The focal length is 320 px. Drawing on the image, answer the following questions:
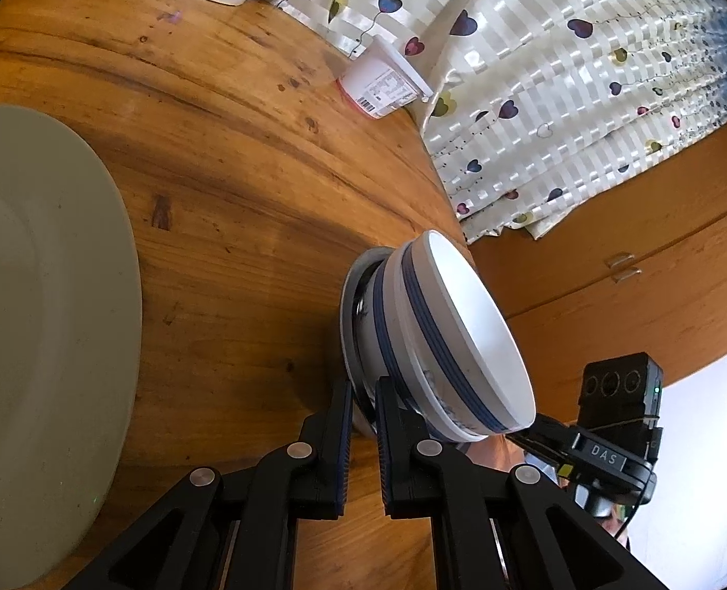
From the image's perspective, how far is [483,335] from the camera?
183mm

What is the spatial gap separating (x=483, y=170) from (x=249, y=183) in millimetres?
925

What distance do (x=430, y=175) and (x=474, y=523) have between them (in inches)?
20.53

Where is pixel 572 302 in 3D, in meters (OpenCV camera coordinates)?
(0.678, 0.018, 0.868)

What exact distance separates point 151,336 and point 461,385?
0.121 meters

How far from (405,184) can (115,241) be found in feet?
1.154

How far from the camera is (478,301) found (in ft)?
0.635

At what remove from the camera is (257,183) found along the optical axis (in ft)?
0.583

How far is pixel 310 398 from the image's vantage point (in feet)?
0.493

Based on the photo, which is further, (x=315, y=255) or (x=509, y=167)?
(x=509, y=167)

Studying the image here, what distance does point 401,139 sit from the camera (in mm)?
457

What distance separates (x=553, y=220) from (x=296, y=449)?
3.675ft

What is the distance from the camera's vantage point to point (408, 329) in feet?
0.389

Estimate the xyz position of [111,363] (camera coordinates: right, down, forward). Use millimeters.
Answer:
(-66, 17, 62)

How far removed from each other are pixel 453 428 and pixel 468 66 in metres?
0.642

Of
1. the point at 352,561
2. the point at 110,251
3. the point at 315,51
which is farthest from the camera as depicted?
the point at 315,51

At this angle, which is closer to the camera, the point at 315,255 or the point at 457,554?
the point at 457,554

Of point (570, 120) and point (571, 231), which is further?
point (571, 231)

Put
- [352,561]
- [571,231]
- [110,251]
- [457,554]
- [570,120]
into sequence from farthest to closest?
[571,231] → [570,120] → [352,561] → [110,251] → [457,554]

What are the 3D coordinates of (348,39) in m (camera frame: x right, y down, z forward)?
(-0.030, -0.514, 0.481)

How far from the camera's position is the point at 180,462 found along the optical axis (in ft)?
0.296

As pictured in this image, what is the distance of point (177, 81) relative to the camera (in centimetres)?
15.0

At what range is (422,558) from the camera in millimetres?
154
